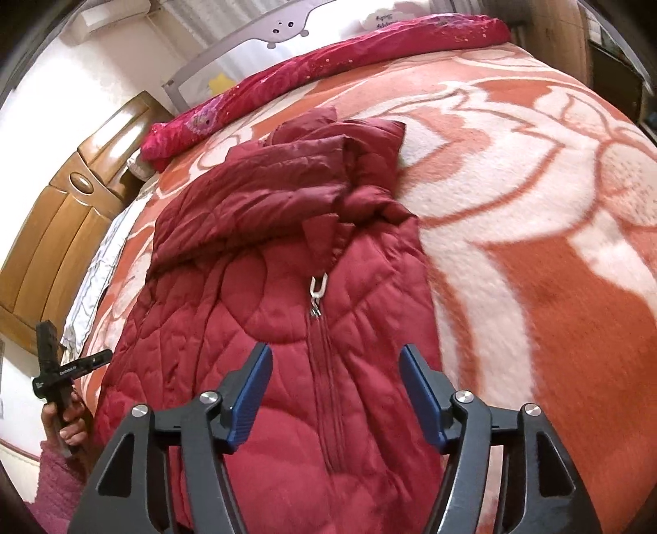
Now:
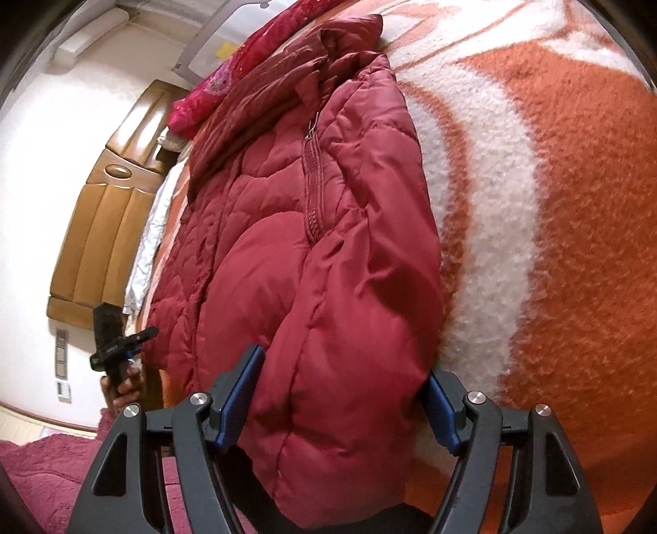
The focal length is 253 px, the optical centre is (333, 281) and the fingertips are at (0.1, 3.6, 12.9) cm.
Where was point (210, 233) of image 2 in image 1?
[181, 362]
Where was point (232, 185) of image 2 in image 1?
[210, 316]
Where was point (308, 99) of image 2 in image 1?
[317, 249]
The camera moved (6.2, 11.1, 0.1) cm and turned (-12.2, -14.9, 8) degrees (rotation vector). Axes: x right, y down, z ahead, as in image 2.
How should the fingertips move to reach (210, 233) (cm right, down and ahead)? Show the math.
Same point in image 1: (181, 362)
Lens distortion: too large to triangulate
Depth ≈ 27.3 cm
Right of the camera ≈ -14.8 cm
Down from the camera ≈ -5.7 cm
From the fingertips = (right, down, depth) - fingertips = (-14.8, -5.7, 27.3) - (0.1, 3.6, 12.9) = (-14.9, -9.3, 14.4) cm
Would closing now pinch that exact spot? no
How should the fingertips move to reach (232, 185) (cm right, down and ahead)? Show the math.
Same point in image 1: (210, 316)
Lens distortion: too large to triangulate
Depth ≈ 27.9 cm
Right of the camera ≈ -12.6 cm
Down from the camera ≈ -11.8 cm
From the fingertips = (right, down, depth) - fingertips = (-12.6, -11.8, 27.9) - (0.1, 3.6, 12.9) = (-12.7, -15.4, 15.0) cm
Would closing now pinch that exact spot? no
